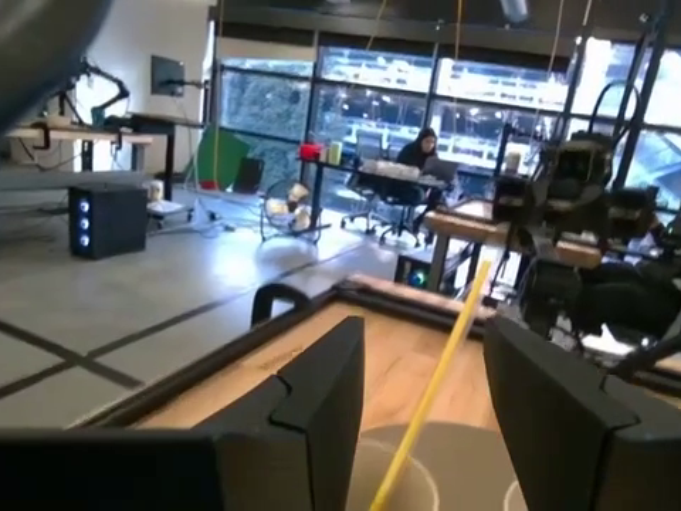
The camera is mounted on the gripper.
I'm the arm. In my wrist camera, how far is the yellow stick located at (390, 480) above or below where I'm pointing? In millimeters, please. 182 mm down
remaining TCP advance to the yellow stick located at (390, 480)? In millimeters, please. 135 mm
left/right distance from the fingertips to the yellow stick located at (390, 480)
In millimeters, please. 8 mm left
